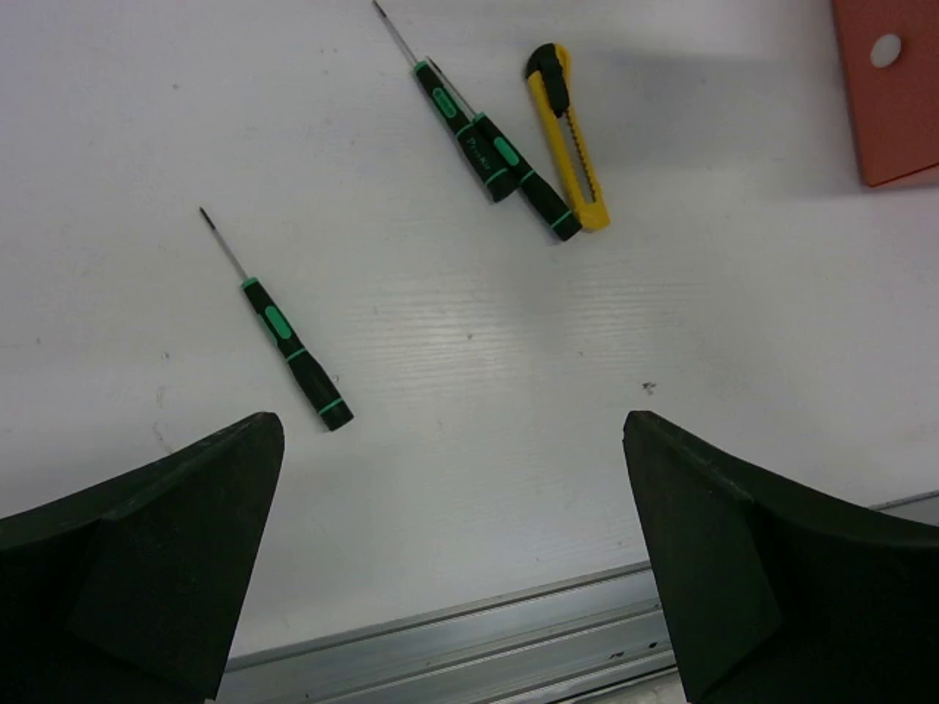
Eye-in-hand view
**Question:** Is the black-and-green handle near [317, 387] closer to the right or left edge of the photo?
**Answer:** Left.

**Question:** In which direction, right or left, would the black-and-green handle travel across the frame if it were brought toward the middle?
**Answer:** Right.

